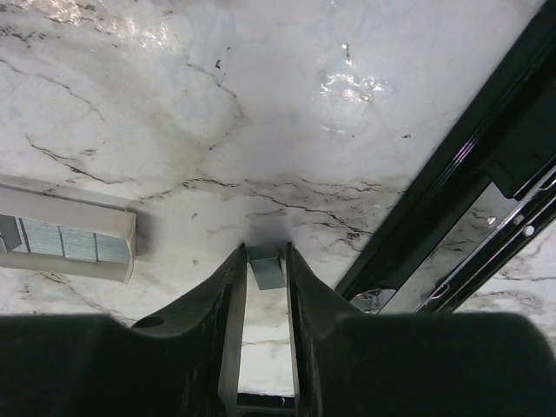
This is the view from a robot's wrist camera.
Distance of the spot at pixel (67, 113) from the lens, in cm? 10.3cm
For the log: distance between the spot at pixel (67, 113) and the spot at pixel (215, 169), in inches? 1.9in
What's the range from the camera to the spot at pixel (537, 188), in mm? 90mm
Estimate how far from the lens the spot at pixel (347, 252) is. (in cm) 15.3cm
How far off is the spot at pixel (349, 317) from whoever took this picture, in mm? 36mm
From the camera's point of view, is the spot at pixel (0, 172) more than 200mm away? no
